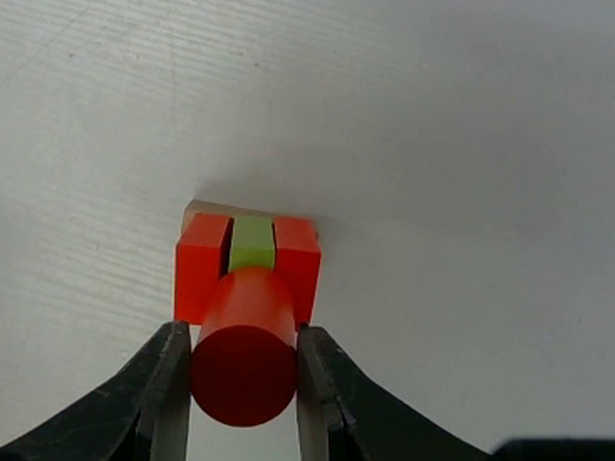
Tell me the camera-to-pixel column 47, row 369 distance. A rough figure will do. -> I'd say 27 centimetres.
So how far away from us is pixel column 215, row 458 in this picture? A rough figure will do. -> 28 centimetres from the camera.
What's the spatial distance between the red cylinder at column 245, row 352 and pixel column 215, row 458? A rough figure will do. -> 16 centimetres
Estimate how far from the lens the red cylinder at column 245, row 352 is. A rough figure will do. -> Around 14 centimetres.
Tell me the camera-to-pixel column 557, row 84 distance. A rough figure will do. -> Close to 26 centimetres.
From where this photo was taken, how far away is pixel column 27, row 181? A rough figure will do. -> Around 25 centimetres.
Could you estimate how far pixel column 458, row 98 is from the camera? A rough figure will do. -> Roughly 26 centimetres.
